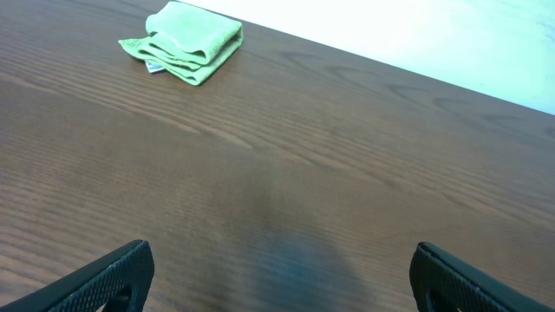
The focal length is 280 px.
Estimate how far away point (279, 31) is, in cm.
56.3
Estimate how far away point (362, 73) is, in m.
0.518
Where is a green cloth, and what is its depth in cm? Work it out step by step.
Position in the image: (193, 39)
Endpoints: (146, 20), (227, 58)
Size in the image = sqrt((227 - 146)^2 + (58 - 20)^2) = 89 px
Physical size ≈ 12.4 cm
Distance = focal length * physical size / size in the image = 280 * 12.4 / 89 = 39.0 cm
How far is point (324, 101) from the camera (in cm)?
42.2
